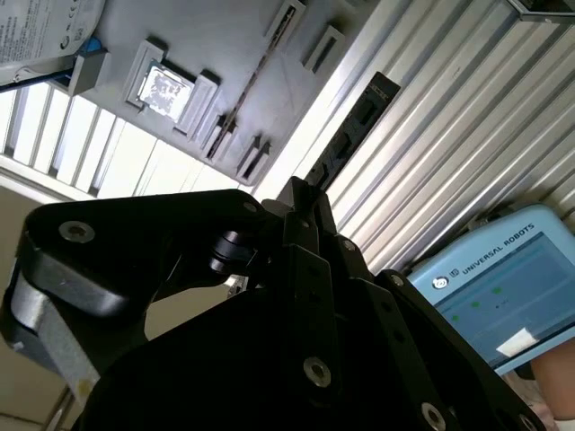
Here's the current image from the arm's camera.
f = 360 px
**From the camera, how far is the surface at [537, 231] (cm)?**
About 34.2 centimetres.

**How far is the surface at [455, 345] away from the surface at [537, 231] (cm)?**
About 32.0 centimetres.

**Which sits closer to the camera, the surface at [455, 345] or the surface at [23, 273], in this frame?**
The surface at [23, 273].

